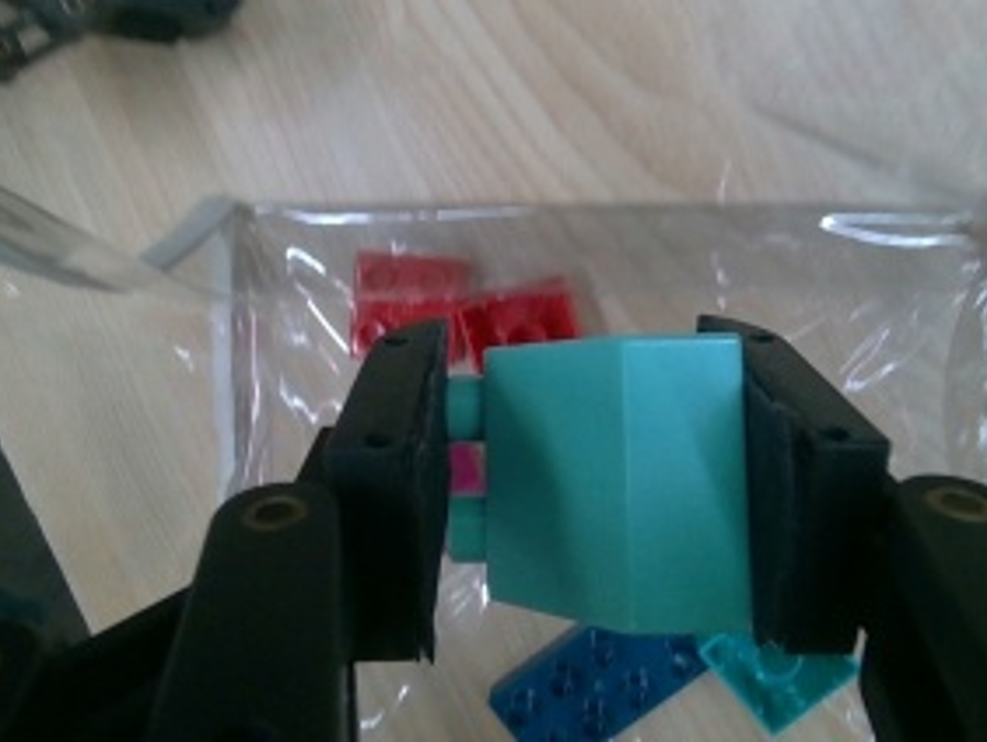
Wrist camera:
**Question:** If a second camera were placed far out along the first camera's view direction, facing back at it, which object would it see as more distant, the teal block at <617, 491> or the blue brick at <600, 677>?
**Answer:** The teal block.

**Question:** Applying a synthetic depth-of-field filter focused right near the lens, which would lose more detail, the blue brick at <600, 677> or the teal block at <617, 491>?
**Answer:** The blue brick.

